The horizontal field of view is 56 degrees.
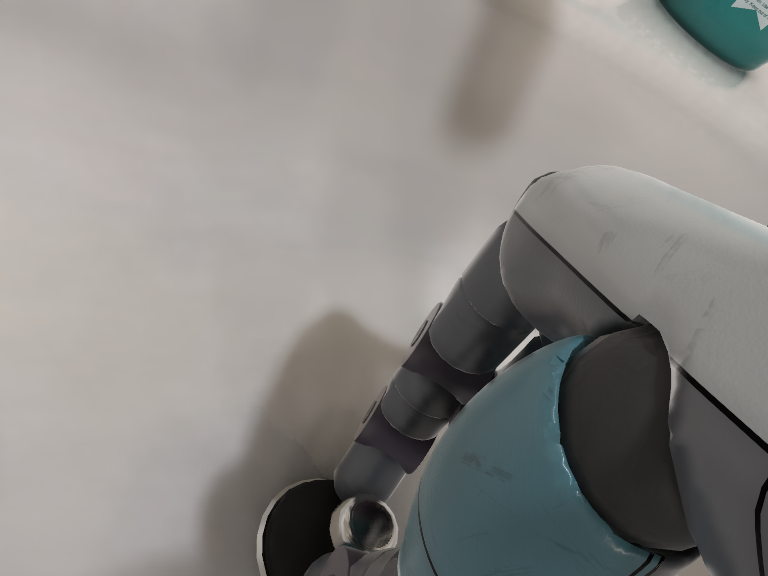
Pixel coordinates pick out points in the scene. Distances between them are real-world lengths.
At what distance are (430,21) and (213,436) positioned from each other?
15.3cm

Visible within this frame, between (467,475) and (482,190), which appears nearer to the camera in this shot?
(467,475)

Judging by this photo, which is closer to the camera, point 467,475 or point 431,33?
point 467,475

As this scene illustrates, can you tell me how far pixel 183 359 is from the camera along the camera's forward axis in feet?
0.734

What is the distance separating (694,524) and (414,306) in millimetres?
197

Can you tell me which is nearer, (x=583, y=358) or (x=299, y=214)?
(x=583, y=358)

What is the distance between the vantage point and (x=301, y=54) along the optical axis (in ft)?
0.765

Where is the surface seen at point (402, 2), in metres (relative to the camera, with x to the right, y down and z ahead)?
(0.006, -0.094, 0.236)

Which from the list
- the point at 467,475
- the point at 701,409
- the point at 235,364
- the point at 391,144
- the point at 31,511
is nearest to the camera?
the point at 701,409

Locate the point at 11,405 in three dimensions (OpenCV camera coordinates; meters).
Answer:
(-0.097, 0.031, 0.188)

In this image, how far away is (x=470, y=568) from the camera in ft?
0.349

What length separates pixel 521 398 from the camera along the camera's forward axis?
0.102m

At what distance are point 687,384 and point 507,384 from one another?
0.027 meters

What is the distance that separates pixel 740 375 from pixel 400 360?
0.193m

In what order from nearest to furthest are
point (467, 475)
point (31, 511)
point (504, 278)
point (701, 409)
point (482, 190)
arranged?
point (701, 409) < point (467, 475) < point (504, 278) < point (31, 511) < point (482, 190)

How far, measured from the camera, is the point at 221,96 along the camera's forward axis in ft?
0.745

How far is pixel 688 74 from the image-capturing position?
0.946 feet

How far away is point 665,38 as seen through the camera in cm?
29.5

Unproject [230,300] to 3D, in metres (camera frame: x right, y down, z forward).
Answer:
(-0.051, 0.004, 0.238)

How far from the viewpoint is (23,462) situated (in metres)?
0.185

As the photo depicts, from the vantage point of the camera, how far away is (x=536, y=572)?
0.100 metres

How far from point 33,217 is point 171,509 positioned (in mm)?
91

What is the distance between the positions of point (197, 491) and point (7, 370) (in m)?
0.062
